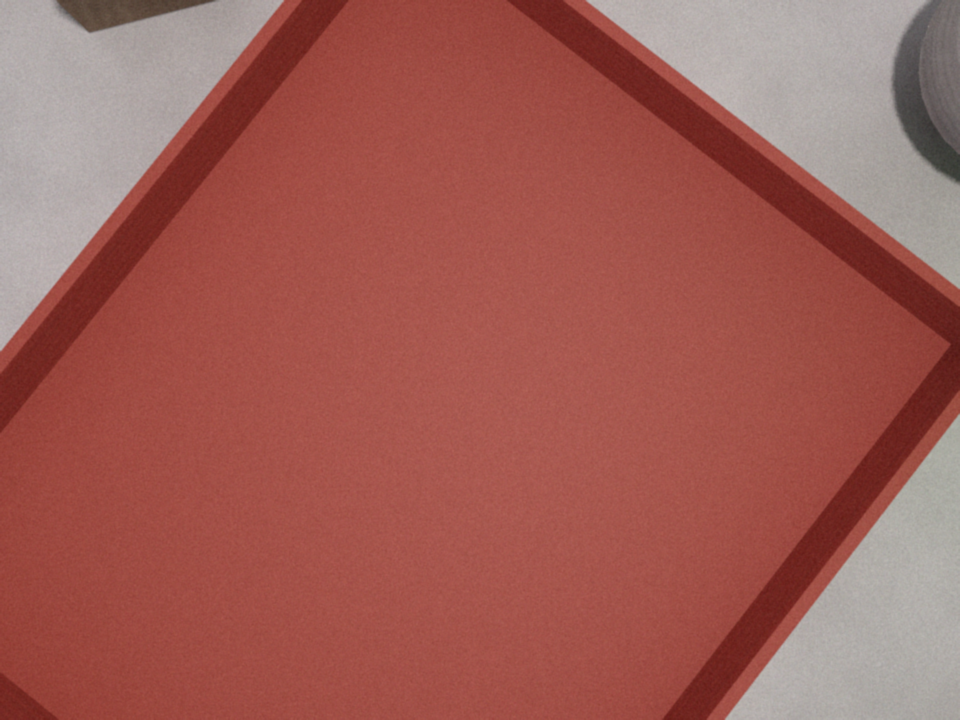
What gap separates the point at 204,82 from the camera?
288 millimetres

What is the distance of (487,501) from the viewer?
28.0 cm

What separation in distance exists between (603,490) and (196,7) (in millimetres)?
166

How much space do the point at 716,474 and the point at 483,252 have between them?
3.26 inches

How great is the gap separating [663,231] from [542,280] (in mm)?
34

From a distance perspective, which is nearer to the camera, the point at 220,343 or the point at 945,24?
the point at 945,24

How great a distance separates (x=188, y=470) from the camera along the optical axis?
0.280 metres

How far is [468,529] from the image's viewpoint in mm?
279

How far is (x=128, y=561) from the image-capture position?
279 mm

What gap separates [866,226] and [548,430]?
92mm

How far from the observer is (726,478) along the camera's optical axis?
0.919 feet

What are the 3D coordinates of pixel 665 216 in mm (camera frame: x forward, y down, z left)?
(283, -37, -48)

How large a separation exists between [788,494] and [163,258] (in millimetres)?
172

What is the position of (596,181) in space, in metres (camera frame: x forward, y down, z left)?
(0.283, -0.046, -0.030)

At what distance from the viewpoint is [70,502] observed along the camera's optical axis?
0.918ft

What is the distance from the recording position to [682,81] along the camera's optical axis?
0.846 feet

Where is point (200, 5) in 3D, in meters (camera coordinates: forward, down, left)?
(0.289, -0.094, 0.074)

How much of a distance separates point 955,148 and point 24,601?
259mm

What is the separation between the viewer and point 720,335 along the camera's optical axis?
282 millimetres
